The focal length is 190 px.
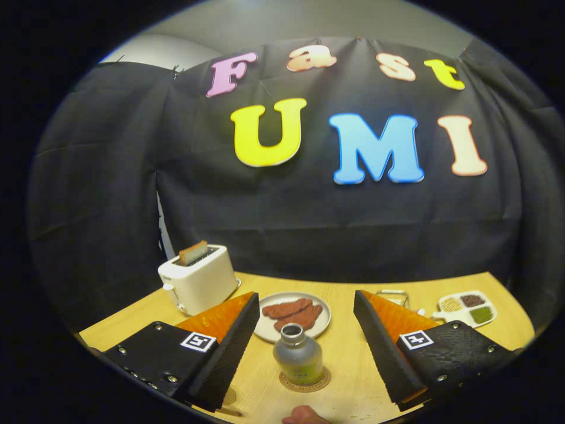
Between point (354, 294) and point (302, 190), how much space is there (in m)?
0.41

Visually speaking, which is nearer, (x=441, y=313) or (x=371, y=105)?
(x=441, y=313)

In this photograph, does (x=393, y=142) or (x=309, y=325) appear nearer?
(x=309, y=325)

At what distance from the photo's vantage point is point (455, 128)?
0.43 meters

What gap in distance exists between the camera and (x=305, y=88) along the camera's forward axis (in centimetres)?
61.0

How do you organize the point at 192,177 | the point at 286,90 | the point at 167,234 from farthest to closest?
the point at 167,234
the point at 192,177
the point at 286,90

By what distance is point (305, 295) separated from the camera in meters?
0.44

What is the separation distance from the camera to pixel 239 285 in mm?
574

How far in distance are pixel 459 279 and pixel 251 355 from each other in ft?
2.12

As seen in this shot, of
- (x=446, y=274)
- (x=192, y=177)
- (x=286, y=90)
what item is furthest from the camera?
(x=192, y=177)

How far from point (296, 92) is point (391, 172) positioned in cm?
50.5

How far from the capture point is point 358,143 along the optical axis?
1.883 ft

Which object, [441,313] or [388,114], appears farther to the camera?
[388,114]

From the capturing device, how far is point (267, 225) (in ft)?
2.34

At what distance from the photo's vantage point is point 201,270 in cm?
44.9

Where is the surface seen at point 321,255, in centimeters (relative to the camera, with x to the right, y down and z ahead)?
(13.4, 17.8, 65.8)

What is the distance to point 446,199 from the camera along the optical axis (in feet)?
1.59

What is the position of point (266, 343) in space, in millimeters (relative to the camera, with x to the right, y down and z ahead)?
(-43, 299, 300)

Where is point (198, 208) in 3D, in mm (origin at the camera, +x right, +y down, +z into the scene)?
(-382, -20, 820)

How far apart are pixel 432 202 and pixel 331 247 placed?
0.40 meters

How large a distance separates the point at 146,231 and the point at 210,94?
85.0 cm

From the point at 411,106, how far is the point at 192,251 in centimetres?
91.4

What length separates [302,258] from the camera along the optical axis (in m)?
0.68
